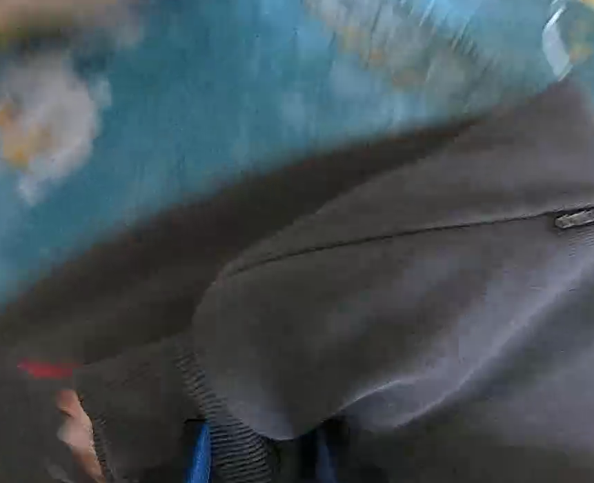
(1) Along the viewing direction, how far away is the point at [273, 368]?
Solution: Its depth is about 4.3 in.
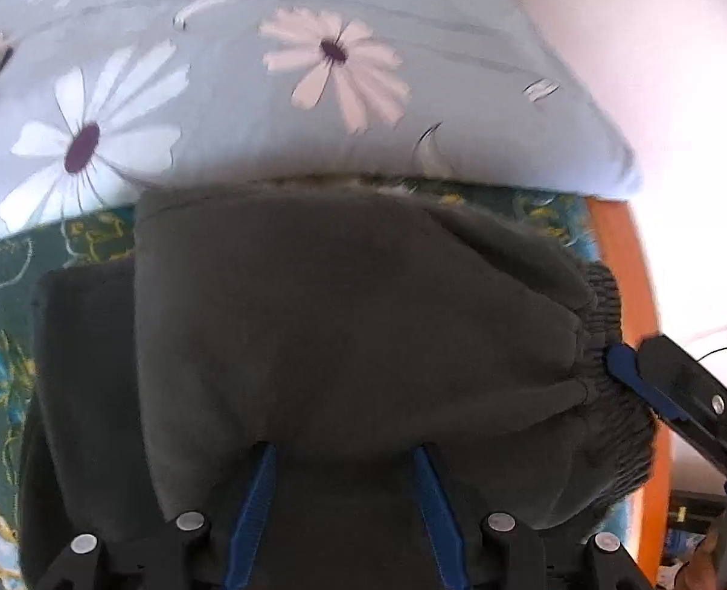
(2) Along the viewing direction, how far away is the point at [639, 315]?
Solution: Its depth is about 17.2 in.
